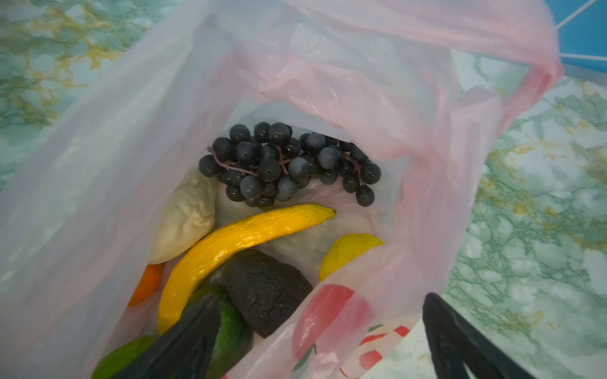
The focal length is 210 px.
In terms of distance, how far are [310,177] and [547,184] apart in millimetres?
269

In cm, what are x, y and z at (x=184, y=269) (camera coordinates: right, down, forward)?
(-12.3, 7.4, 19.2)

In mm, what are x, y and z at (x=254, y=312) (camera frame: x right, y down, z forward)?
(-53, 97, 170)

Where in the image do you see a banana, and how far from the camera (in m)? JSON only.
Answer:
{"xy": [236, 242], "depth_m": 0.194}

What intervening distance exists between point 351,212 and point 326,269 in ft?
0.227

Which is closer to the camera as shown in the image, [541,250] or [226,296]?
[226,296]

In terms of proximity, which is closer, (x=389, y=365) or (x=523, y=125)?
(x=389, y=365)

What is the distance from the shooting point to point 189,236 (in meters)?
0.189

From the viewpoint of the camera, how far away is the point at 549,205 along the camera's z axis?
237mm

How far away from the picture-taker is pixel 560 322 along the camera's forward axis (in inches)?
8.44

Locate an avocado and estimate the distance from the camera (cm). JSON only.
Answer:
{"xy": [262, 288], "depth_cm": 17.3}

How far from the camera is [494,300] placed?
21.7 cm

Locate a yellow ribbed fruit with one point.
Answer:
(348,253)

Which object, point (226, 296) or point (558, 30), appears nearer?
point (226, 296)

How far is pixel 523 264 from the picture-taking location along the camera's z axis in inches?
8.84

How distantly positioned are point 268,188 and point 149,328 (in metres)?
0.178

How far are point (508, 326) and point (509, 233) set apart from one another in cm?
8.7

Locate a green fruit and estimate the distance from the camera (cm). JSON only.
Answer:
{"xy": [233, 327], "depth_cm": 17.3}

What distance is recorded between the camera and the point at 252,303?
0.563 ft

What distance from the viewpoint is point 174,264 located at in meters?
0.210

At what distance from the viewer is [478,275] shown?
0.221 m
